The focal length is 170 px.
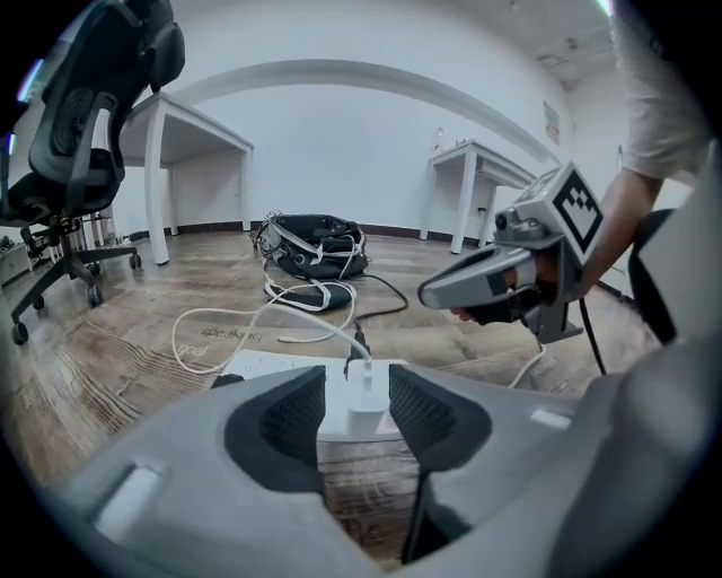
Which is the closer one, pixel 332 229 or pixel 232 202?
pixel 332 229

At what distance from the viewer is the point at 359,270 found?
52.6 centimetres

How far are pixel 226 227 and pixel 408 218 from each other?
68.65 inches

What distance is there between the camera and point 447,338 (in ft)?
0.976

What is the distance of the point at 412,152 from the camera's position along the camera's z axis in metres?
1.262

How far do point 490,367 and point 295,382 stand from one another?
30.0 cm

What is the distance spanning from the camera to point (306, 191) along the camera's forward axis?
1.323 metres

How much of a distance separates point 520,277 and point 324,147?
1634 mm

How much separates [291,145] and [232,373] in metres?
1.674

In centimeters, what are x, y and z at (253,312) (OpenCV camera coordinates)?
(-22.2, 5.5, 31.6)

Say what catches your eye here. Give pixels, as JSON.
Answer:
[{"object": "white charger cube", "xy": [363, 410]}]

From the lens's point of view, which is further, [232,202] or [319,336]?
[232,202]

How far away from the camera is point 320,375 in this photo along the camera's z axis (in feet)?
0.340

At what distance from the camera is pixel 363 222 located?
4.914 ft

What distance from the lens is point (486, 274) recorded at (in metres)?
0.120

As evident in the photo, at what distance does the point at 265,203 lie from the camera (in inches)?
51.72

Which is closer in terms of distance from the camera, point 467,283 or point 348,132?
point 467,283

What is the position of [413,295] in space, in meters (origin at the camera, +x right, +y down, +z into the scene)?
(0.144, 0.026, 0.456)
